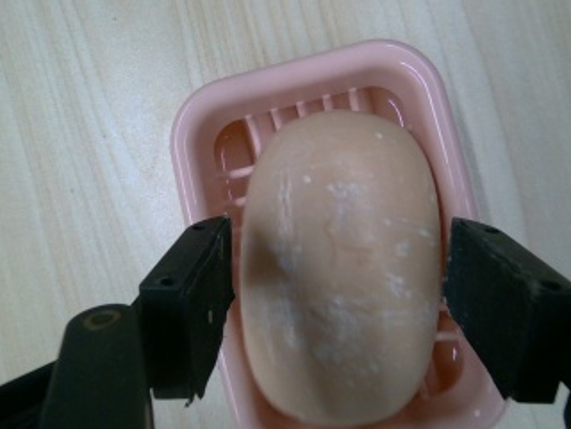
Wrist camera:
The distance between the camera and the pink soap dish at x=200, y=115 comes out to 11.8 cm.
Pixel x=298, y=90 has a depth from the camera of 11.6 cm.
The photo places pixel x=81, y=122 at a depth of 15.9 cm.
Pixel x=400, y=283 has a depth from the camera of 9.7 cm.
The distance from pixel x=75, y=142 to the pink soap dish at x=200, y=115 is 7.2 cm.
